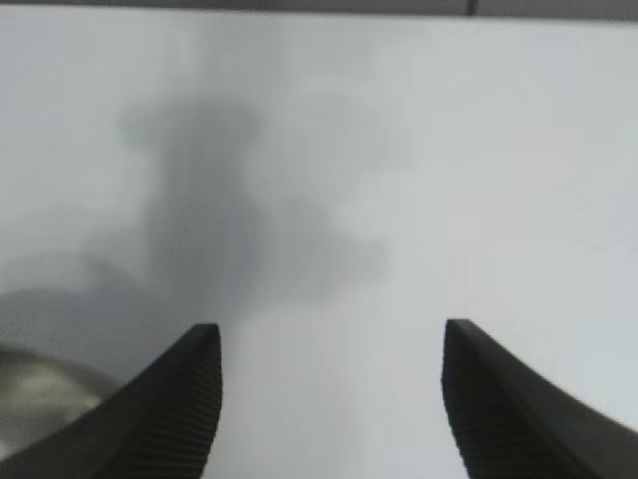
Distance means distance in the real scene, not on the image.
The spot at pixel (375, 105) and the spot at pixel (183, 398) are 0.257 metres apart.
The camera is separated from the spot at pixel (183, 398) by 0.094 metres.
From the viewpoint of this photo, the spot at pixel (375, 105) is 0.320 metres away.
